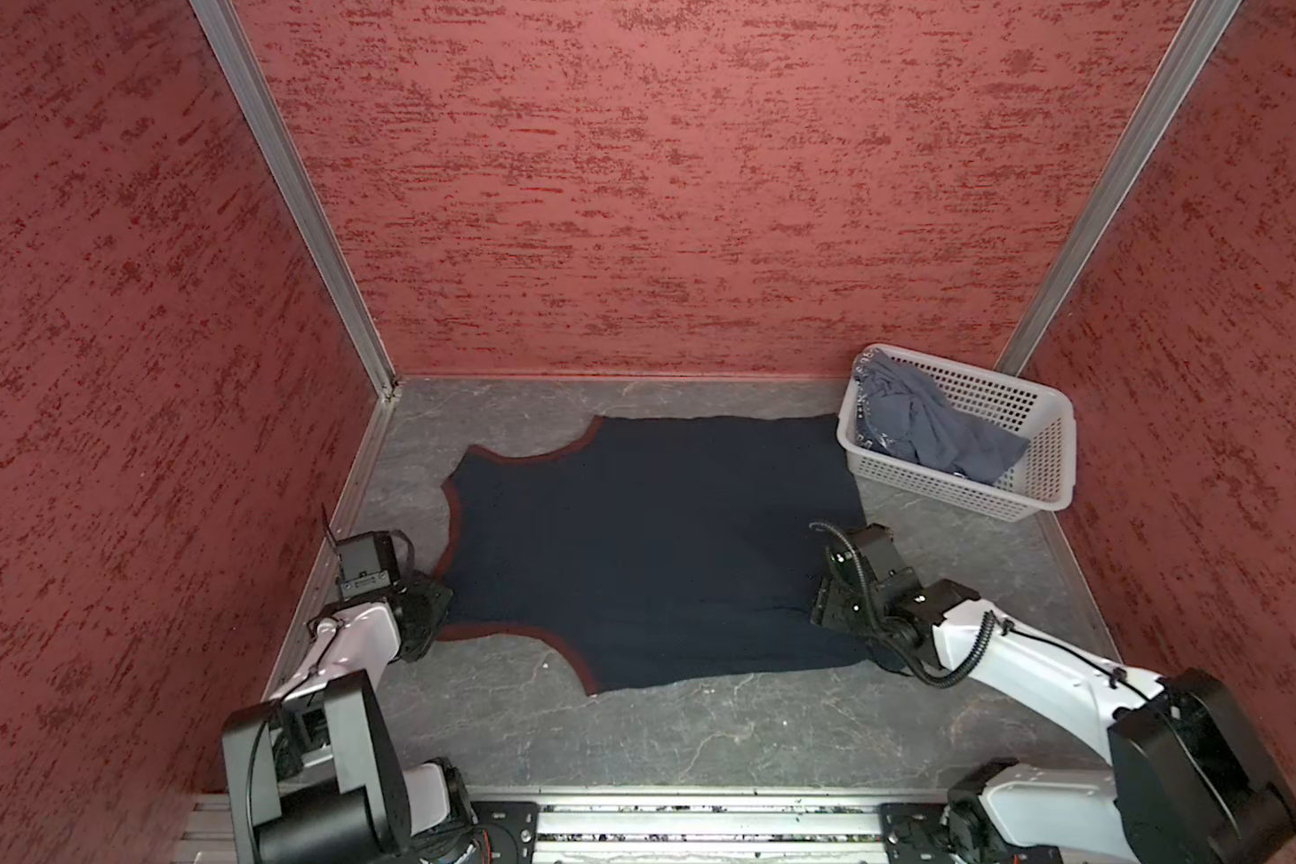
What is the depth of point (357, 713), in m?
0.444
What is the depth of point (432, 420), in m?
1.177
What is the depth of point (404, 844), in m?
0.438
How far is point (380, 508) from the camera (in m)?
1.056
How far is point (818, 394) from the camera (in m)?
1.231
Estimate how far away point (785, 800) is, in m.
0.786
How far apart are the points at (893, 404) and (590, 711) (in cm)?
65.4
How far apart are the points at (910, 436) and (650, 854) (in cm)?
71.4
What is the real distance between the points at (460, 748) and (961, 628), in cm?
61.7
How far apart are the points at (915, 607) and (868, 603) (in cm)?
5.8
